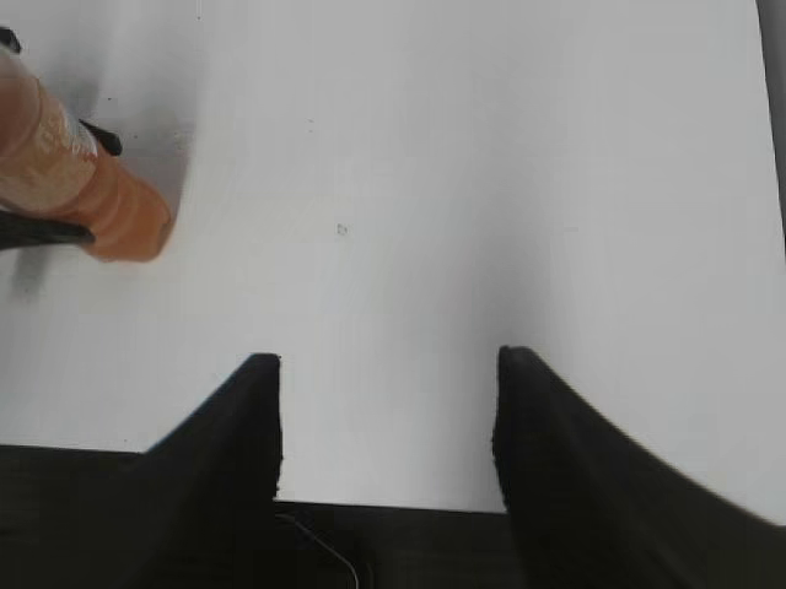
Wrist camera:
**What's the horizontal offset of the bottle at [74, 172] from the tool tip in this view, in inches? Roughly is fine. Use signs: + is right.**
-6

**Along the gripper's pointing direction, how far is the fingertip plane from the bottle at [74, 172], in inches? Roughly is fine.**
8

